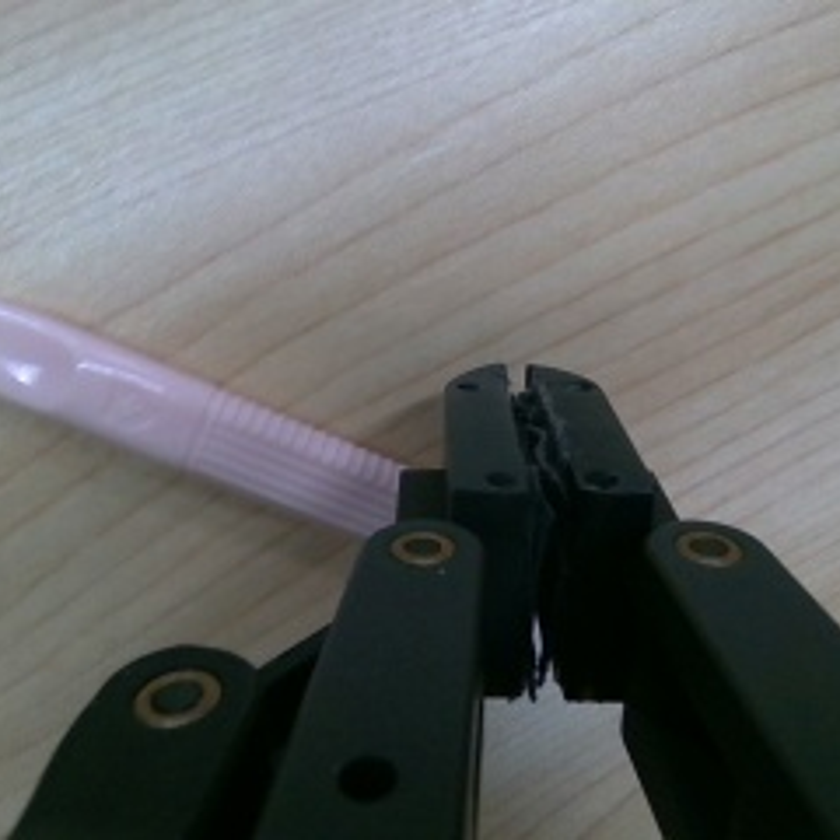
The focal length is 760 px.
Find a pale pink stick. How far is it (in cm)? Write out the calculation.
Position in the image: (36, 358)
Edge pixels: (28, 403), (60, 322)
Apparent size = √((60 − 28)² + (403 − 322)²) = 87 px
Actual size ≈ 1.2 cm
Distance = focal length × actual size ÷ apparent size = 760 × 1.2 ÷ 87 = 10.5 cm
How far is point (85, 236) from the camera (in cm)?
10.1
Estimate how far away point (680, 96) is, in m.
0.113
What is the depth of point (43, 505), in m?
0.105
